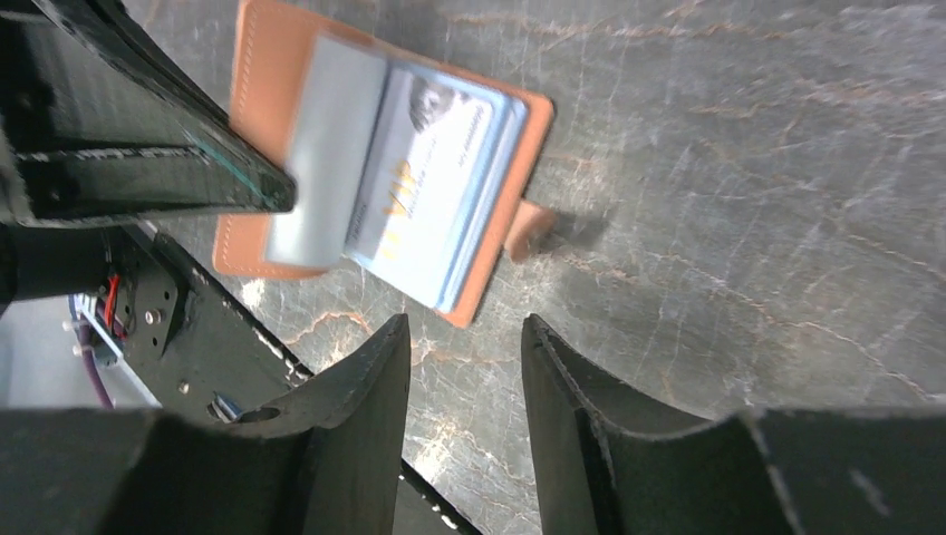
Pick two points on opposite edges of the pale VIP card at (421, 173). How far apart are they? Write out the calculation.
Actual size ≈ 9.1 cm
Edge pixels: (391, 283), (447, 84)
Apparent size = √((447 − 391)² + (283 − 84)²) = 207 px
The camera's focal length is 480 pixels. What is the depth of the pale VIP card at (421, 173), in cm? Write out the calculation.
Depth = focal length × actual size / apparent size = 480 × 9.1 / 207 = 21.1 cm
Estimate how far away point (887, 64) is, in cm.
14.1
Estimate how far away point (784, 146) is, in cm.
15.6
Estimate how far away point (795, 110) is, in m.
0.153
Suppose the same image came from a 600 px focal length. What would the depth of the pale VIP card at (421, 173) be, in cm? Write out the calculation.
Depth = focal length × actual size / apparent size = 600 × 9.1 / 207 = 26.4 cm
